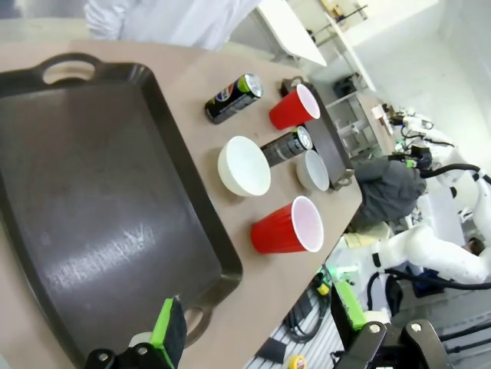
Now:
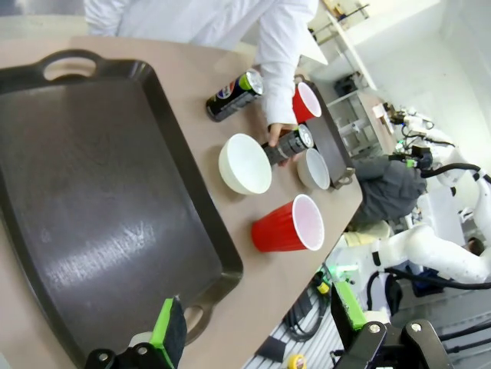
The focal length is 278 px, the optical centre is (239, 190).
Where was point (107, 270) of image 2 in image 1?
[106, 272]
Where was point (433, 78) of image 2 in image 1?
[432, 79]
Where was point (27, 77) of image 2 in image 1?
[26, 80]
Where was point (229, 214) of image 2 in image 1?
[229, 216]
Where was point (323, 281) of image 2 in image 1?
[323, 283]
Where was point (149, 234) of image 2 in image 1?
[149, 236]
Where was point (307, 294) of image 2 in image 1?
[307, 296]
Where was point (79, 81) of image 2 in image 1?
[78, 85]
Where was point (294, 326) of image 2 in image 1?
[295, 327]
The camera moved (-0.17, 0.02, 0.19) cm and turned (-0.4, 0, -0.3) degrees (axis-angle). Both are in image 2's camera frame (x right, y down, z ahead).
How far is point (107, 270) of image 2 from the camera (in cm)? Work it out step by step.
In image 1: (106, 272)
Lens distortion: too large to triangulate
Estimated depth: about 28.0 cm
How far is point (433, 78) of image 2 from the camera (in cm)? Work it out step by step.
In image 1: (432, 79)
Lens distortion: too large to triangulate
Estimated depth: about 315.7 cm
